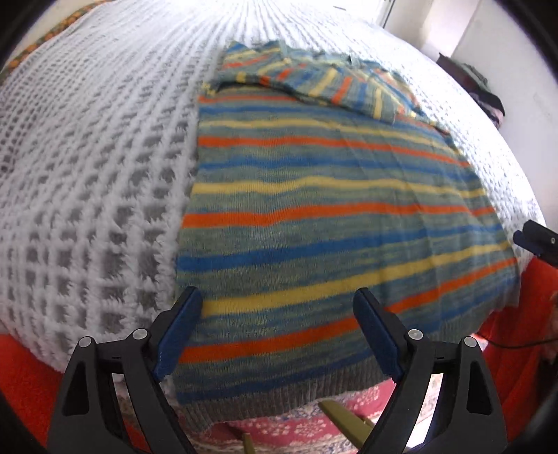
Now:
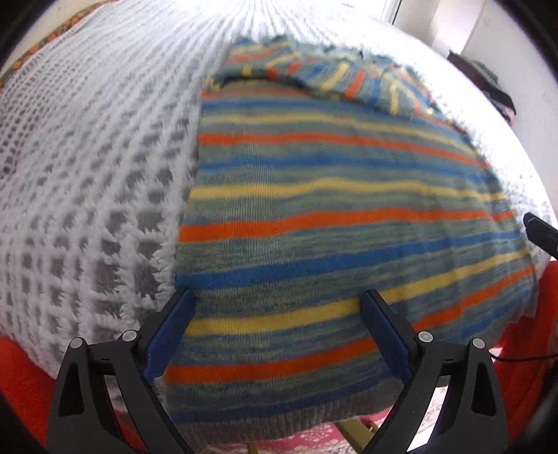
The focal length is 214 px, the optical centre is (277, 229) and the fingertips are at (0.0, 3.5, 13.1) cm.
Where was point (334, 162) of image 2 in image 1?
[321, 163]
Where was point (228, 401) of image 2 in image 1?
[230, 378]
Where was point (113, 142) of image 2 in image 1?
[116, 142]
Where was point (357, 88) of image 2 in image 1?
[344, 93]
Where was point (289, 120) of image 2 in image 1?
[281, 124]
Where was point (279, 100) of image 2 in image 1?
[271, 105]
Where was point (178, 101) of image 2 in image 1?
[176, 105]
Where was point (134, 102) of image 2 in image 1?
[134, 105]
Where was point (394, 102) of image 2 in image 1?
[379, 106]
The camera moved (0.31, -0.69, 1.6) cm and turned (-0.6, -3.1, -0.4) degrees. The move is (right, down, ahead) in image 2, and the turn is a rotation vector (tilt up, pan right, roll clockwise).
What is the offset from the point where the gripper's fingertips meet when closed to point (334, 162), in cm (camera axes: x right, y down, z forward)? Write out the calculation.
Match in image 1: (321, 163)
Lens distortion: small
Without the rotation = (321, 163) rotated by (0.6, 3.1, 0.4) degrees = (334, 160)
Disparity in y = 160 − 162 = -2 px, too small to triangulate
Depth by eye ≈ 13.8 cm
Right of the camera ≈ 4.0 cm
Down from the camera ≈ -4.6 cm
Offset = (right, down, depth) − fingertips = (4.0, -4.6, 13.8) − (0.0, 3.5, 13.1) = (4.0, -8.1, 0.7) cm
If I closed now, would that point be between the fingertips? no
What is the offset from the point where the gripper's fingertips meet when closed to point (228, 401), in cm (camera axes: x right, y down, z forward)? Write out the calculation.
Match in image 1: (230, 378)
Lens distortion: too large to triangulate
Depth by eye ≈ 7.3 cm
Right of the camera ≈ -2.2 cm
Down from the camera ≈ 7.9 cm
Offset = (right, down, depth) − fingertips = (-2.2, 7.9, 7.3) − (0.0, 3.5, 13.1) = (-2.2, 4.4, -5.8) cm
If I closed now, would that point be between the fingertips? no
